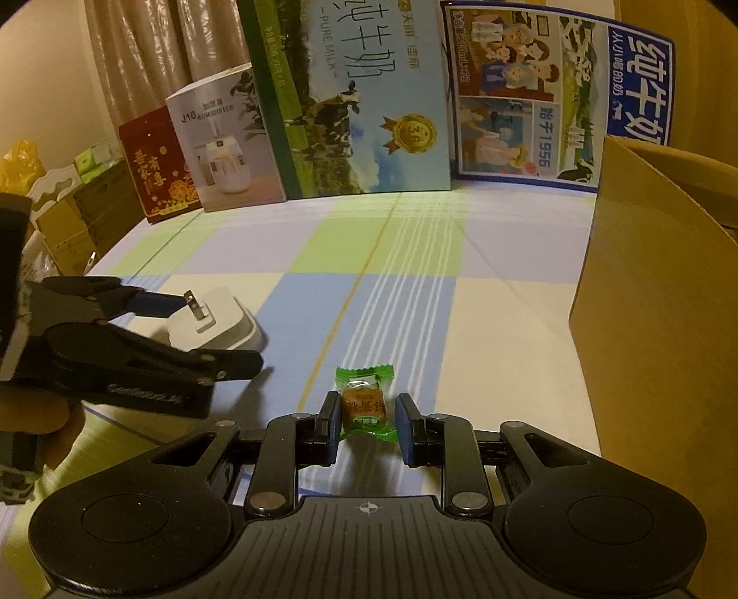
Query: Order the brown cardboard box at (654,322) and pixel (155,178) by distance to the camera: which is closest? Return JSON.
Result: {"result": "brown cardboard box at (654,322)"}
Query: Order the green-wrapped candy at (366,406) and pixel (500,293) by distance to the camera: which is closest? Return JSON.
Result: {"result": "green-wrapped candy at (366,406)"}
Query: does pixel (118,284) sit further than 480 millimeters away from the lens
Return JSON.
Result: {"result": false}
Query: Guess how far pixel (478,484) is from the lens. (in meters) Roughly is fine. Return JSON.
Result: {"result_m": 0.06}
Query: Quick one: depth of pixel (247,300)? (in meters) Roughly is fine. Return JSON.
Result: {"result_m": 0.28}
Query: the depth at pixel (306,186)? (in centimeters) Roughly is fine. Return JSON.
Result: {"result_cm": 39}
